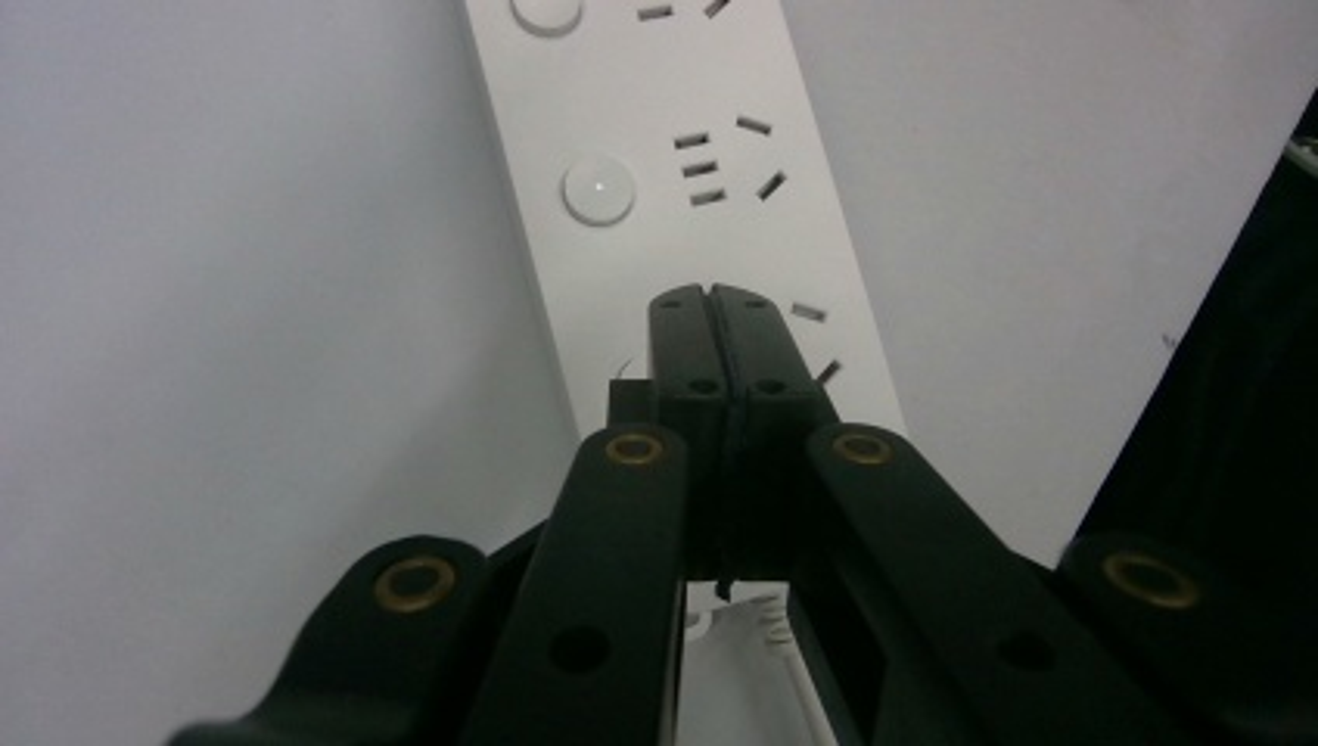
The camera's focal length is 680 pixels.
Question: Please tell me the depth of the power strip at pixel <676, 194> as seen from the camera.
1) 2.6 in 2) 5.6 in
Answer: 2

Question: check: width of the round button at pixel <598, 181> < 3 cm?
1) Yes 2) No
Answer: 1

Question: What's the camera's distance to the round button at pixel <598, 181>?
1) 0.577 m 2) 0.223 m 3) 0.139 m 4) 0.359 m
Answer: 3

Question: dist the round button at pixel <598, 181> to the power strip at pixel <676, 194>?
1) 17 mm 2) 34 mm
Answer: 1

